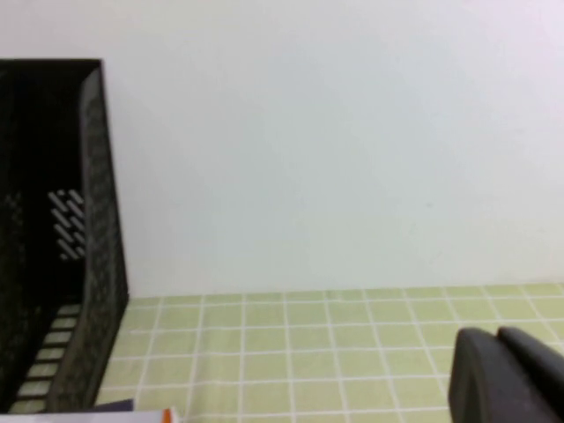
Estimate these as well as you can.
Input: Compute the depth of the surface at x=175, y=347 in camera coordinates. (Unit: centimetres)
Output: 52.5 centimetres
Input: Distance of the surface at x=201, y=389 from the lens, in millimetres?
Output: 479 millimetres
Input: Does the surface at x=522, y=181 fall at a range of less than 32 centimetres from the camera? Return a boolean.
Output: false
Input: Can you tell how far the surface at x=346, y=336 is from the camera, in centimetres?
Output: 54.2 centimetres
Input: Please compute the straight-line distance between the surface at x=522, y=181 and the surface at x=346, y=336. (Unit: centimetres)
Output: 24.9 centimetres
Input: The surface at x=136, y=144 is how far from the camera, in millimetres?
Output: 524 millimetres
